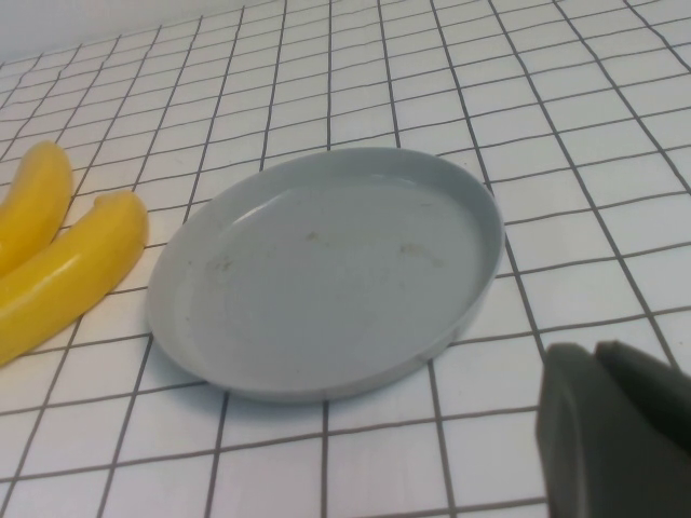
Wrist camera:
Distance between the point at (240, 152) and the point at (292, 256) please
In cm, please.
14.3cm.
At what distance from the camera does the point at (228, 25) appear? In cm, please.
68.8cm.
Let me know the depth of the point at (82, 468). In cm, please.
30.1cm.
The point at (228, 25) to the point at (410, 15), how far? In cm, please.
20.2cm.
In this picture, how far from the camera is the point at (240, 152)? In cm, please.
48.5cm.
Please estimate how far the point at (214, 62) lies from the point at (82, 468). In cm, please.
43.5cm.
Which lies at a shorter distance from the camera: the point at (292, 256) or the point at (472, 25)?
The point at (292, 256).
